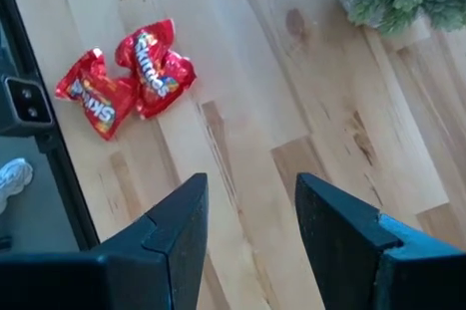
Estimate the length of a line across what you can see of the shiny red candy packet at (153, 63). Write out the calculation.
Real span ~ 7.3 cm
Endpoints: (138, 30), (171, 102)
Apparent span = sqrt((171 - 138)**2 + (102 - 30)**2) = 79 px
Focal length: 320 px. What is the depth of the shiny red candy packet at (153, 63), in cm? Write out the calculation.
Depth = focal length * real span / apparent span = 320 * 7.3 / 79 = 29.6 cm
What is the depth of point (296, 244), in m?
0.29
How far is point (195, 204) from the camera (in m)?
0.08
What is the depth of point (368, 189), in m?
0.29
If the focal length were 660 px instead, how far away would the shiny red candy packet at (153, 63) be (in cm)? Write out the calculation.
Depth = focal length * real span / apparent span = 660 * 7.3 / 79 = 61.0 cm
